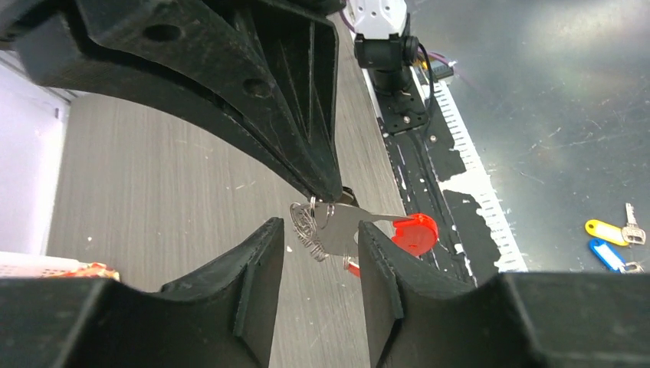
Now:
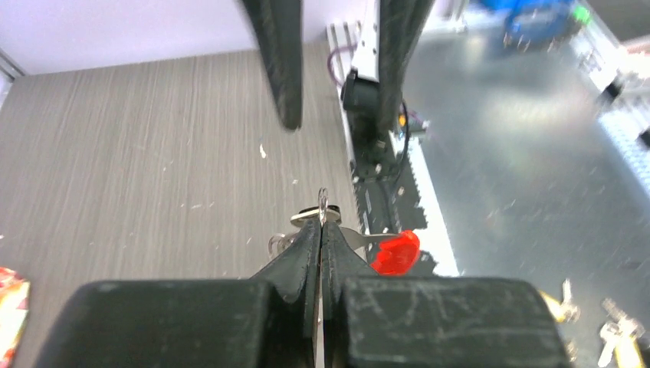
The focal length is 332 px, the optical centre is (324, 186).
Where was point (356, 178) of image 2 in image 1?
[385, 133]
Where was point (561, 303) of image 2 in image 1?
[622, 229]
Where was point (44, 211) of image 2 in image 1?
[117, 212]
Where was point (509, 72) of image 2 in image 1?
out of view
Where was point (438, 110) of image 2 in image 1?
[466, 44]
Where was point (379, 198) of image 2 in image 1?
[411, 148]
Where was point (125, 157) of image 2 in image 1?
[171, 153]
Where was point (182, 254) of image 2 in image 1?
[235, 231]
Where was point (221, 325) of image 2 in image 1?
on the gripper
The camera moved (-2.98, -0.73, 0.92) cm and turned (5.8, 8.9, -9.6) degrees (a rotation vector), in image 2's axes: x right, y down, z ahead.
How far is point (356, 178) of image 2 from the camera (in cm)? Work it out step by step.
Match in image 1: (385, 133)
Lens distortion: small
Corrected for the turn = (385, 133) rotated by (-5.8, -8.9, 9.6) degrees = (338, 174)
Shift in x = 338 - 356 = -18 px
Pixels from centre = 338 - 324 = 14 px
Depth = (focal length * move right - pixels from centre * move ahead) / shift = (332 * (-2.98) - 14 * 0.92) / (-18) = (-989.36 - 12.88) / (-18) = -1002.24 / (-18) = 55.7 cm
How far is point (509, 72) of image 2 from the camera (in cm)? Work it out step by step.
Match in image 1: out of view, so can't triangulate
Estimated depth: about 66.4 cm
